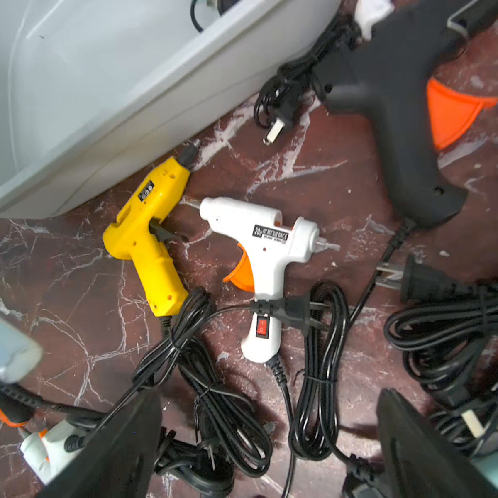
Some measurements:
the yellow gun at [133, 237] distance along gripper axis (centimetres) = 17.6
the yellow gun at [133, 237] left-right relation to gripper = left
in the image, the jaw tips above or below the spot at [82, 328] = below
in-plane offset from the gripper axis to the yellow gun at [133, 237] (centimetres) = 12.7 to the left; 2.4 down
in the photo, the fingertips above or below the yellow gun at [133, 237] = below
